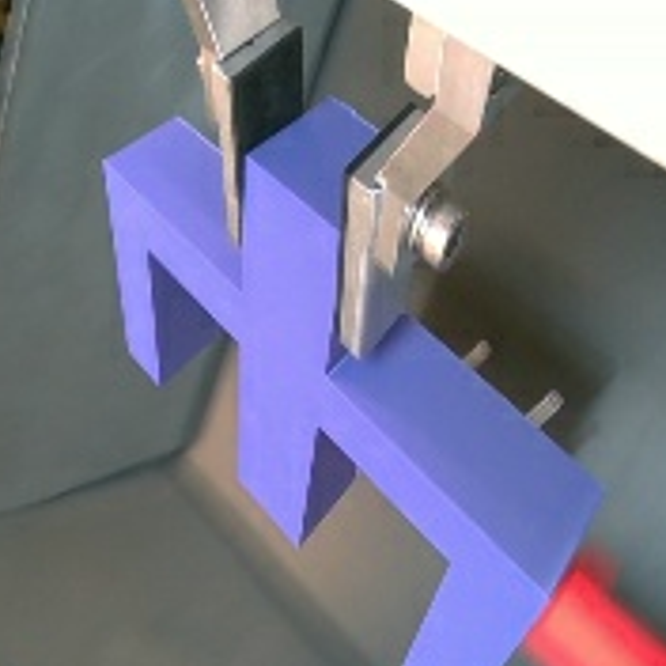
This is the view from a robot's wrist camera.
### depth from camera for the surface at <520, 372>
39.4 cm.

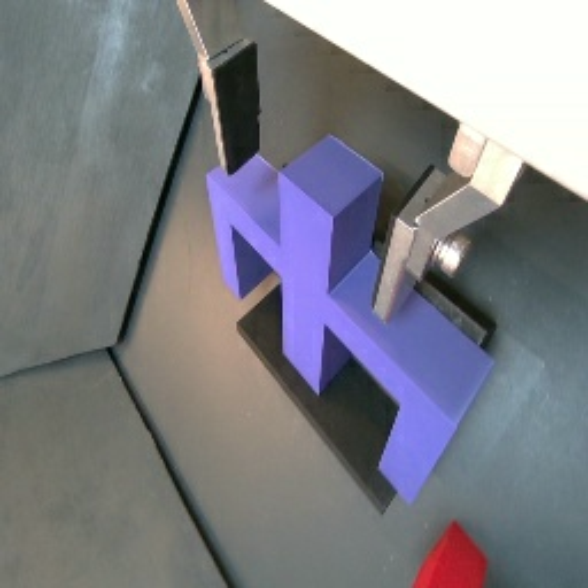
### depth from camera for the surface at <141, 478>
31.9 cm.

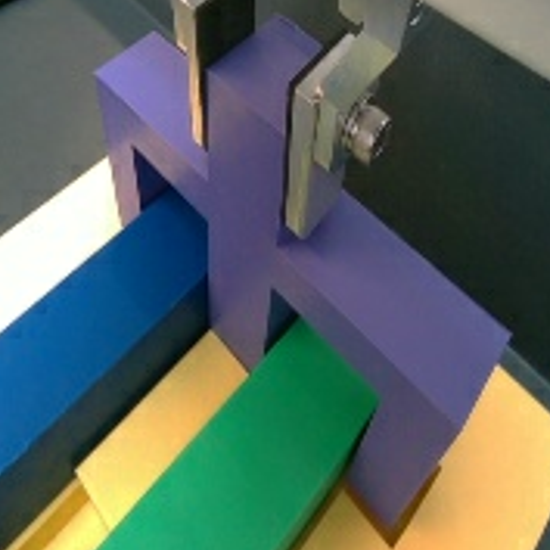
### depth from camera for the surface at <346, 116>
10.8 cm.

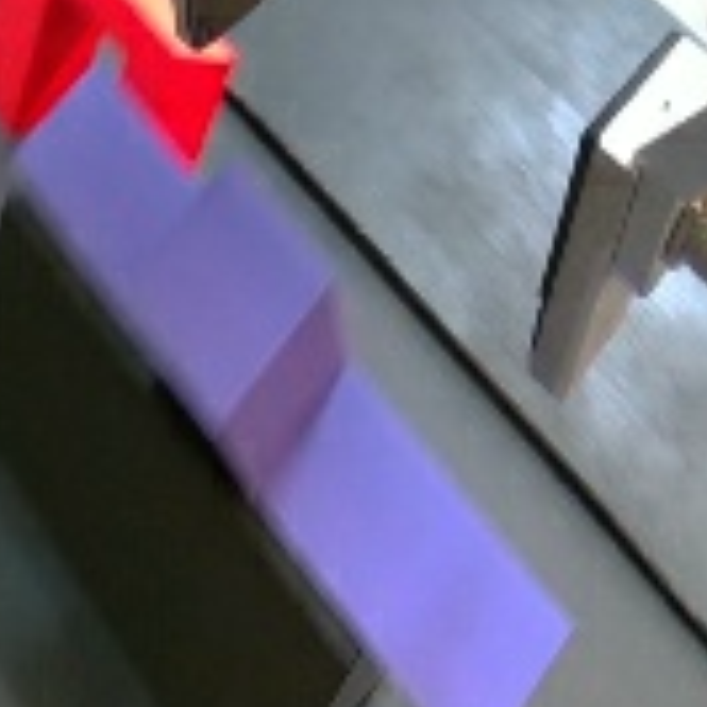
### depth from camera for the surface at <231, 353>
15.3 cm.

